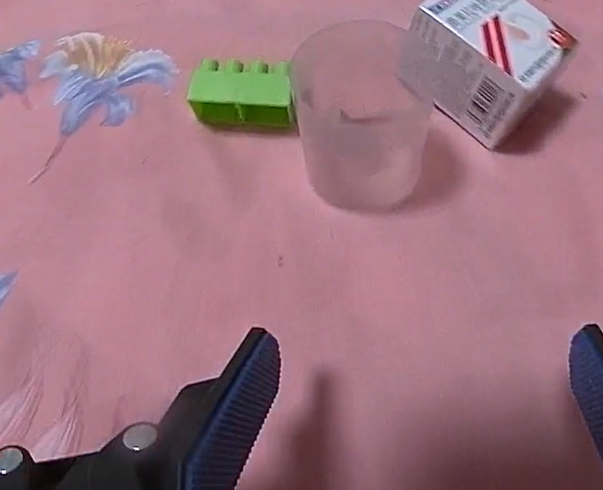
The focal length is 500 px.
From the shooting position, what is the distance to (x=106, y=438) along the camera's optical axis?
0.149m

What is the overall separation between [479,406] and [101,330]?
0.129 metres

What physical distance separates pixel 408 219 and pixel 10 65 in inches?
9.01

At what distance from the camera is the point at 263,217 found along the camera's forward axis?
184 mm

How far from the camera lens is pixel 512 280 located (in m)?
0.162

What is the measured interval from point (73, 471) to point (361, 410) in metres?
0.090

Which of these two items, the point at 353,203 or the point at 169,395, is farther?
the point at 353,203

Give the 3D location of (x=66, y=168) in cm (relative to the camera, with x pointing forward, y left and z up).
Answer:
(20.2, 10.5, 3.1)

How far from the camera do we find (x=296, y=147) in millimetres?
198

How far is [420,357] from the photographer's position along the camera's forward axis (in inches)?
6.03

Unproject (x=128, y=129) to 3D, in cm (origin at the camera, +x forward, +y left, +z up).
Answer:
(20.8, 7.8, 4.8)

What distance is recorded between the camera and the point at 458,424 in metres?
0.140

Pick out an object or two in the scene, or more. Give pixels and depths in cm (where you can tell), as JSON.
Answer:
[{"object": "clear plastic cup", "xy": [363, 113]}, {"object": "green toy brick", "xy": [242, 93], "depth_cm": 18.8}]

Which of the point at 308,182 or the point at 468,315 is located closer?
the point at 468,315

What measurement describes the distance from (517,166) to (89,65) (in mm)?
208

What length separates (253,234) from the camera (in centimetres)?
18.1

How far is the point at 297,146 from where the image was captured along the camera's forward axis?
0.198 m

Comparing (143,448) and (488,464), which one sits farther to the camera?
(488,464)
